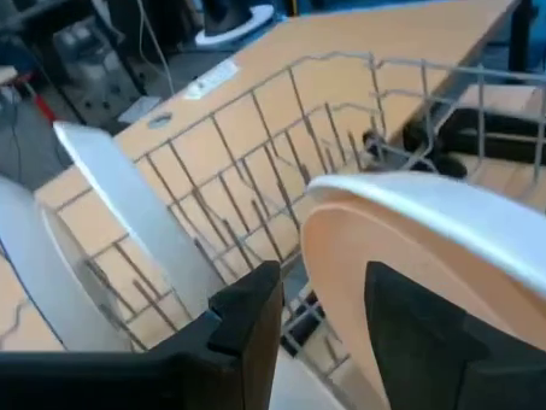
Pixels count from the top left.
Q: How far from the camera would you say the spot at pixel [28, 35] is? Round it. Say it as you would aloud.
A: Two hundred fifty-four centimetres
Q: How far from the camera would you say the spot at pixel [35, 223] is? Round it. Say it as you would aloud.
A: Twenty-four centimetres
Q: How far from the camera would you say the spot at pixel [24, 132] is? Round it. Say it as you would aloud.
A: Two hundred eighty-eight centimetres
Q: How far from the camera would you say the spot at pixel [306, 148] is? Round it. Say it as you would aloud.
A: Sixty-five centimetres
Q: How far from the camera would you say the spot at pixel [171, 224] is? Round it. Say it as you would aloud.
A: Twenty-six centimetres
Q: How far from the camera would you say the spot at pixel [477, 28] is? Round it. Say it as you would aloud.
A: Eighty centimetres
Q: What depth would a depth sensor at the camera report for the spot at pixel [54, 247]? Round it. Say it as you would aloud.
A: Twenty-four centimetres
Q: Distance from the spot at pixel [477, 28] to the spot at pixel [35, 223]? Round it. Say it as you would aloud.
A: Eighty-nine centimetres
